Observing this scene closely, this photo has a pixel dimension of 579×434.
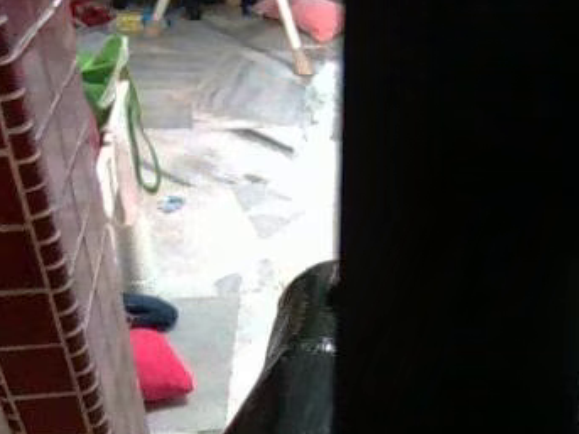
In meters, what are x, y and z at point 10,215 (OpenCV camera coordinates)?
(-0.170, 0.000, 0.441)

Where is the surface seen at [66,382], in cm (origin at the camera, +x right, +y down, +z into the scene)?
(-16.7, 12.4, 52.2)

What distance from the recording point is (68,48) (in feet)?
1.73

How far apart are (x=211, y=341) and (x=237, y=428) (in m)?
1.12

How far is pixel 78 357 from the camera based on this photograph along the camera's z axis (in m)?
0.51

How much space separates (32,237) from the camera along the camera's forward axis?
451 mm

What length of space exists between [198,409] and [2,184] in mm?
696

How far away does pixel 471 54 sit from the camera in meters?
0.05

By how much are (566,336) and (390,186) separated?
0.73 inches

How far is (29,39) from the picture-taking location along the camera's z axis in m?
0.43

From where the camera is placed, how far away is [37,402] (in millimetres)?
532

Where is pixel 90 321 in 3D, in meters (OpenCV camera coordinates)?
(-0.152, 0.081, 0.536)

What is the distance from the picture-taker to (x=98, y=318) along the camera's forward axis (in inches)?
22.34

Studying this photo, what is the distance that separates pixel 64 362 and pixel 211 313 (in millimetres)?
732

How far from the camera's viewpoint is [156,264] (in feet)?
4.48

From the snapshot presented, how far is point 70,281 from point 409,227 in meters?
0.46

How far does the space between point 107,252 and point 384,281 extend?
1.974 ft

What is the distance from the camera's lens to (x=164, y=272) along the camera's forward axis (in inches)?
52.89
